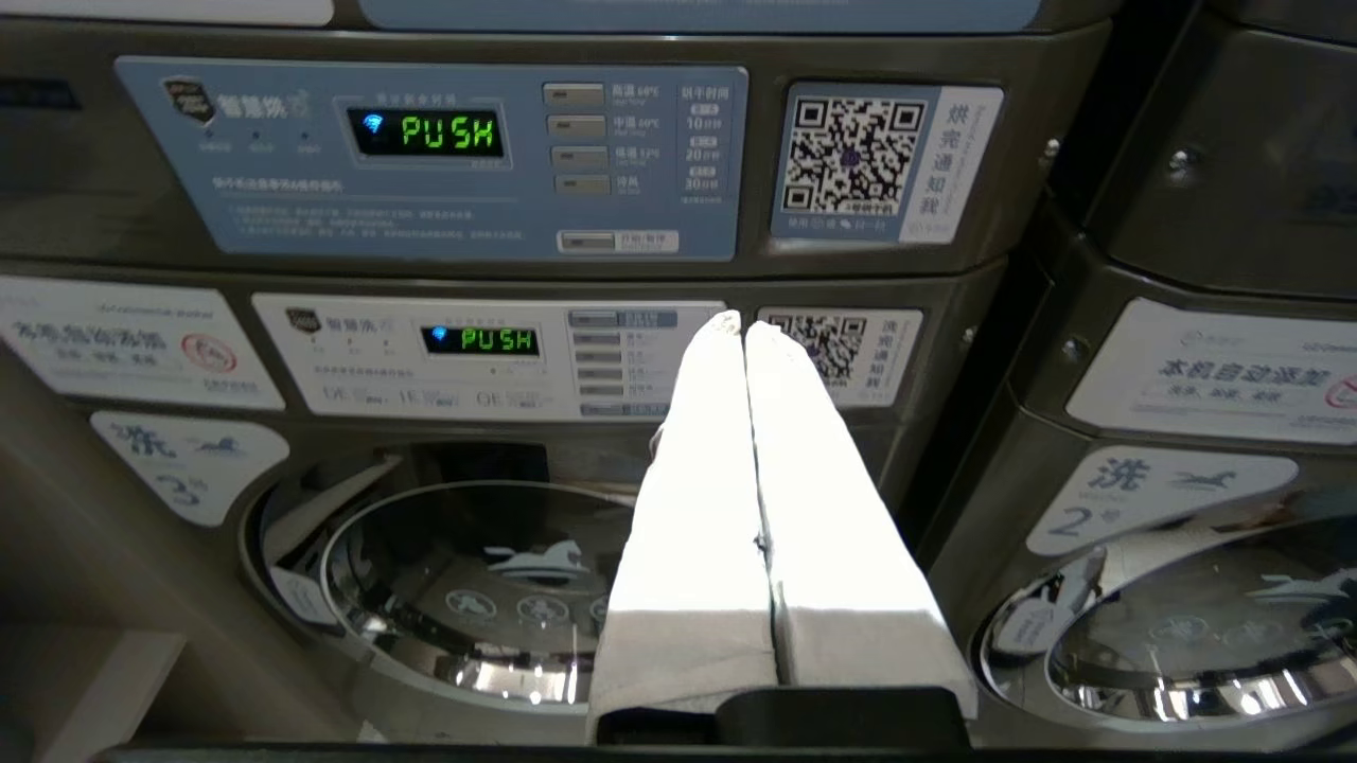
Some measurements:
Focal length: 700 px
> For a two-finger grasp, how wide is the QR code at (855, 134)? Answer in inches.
That'd be about 2.4 inches.
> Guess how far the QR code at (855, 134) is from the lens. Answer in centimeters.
Roughly 33.1 centimeters from the viewpoint.
